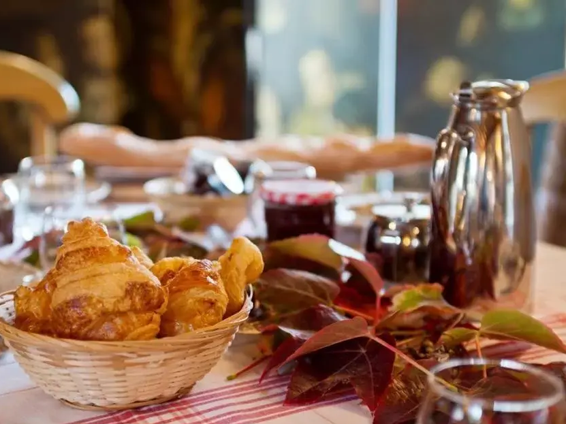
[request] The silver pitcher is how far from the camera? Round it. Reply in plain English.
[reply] Around 124 cm.
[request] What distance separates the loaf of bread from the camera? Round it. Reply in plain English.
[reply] Around 193 cm.
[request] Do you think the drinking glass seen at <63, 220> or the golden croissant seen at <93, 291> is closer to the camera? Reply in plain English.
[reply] It's the golden croissant.
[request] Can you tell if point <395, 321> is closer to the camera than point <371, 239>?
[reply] Yes.
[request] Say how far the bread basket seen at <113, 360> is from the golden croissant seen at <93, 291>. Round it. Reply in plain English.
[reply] Just about 6 cm.
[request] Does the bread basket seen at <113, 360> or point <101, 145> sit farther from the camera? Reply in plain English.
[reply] Looks like point <101, 145>.
